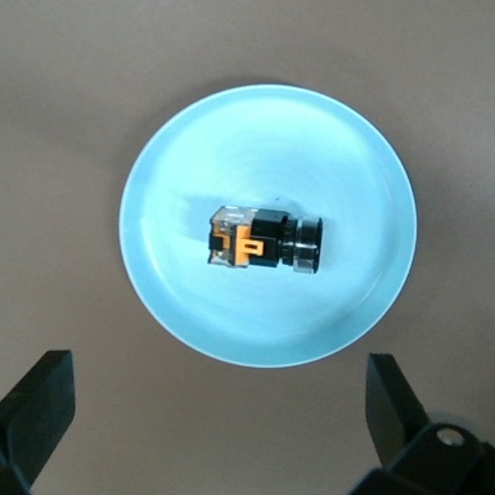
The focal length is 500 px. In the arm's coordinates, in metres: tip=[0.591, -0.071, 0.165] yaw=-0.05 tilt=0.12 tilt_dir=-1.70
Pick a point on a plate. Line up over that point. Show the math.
Plate: at (260, 148)
Going straight down, the gripper lands at: (235, 250)
Error right in the picture ≈ 0.015 m
Error up in the picture ≈ 0.056 m
Picture right, in the arm's axes = (cos(yaw), sin(yaw)) = (cos(-0.05), sin(-0.05)) = (0.999, -0.050)
Picture up, in the arm's axes = (-sin(yaw), cos(yaw)) = (0.050, 0.999)
Move = error right * picture right + error up * picture up = 0.015 * (0.999, -0.050) + 0.056 * (0.050, 0.999) = (0.018, 0.055) m
New position = tip + move = (0.591, -0.071) + (0.018, 0.055) = (0.609, -0.016) m
Length of the move = sqrt(0.018^2 + 0.055^2) = 0.058 m
Lined up before moving (within 0.02 m)? 0.058 >= 0.02, so no
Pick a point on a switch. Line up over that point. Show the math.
Switch: at (262, 243)
Going straight down, the gripper lands at: (235, 250)
Error right in the picture ≈ 0.016 m
Error up in the picture ≈ 0.005 m
Picture right, in the arm's axes = (cos(yaw), sin(yaw)) = (cos(-0.05), sin(-0.05)) = (0.999, -0.050)
Picture up, in the arm's axes = (-sin(yaw), cos(yaw)) = (0.050, 0.999)
Move = error right * picture right + error up * picture up = 0.016 * (0.999, -0.050) + 0.005 * (0.050, 0.999) = (0.016, 0.004) m
New position = tip + move = (0.591, -0.071) + (0.016, 0.004) = (0.607, -0.067) m
Length of the move = sqrt(0.016^2 + 0.004^2) = 0.016 m
Lined up before moving (within 0.02 m)? 0.016 < 0.02, so yes
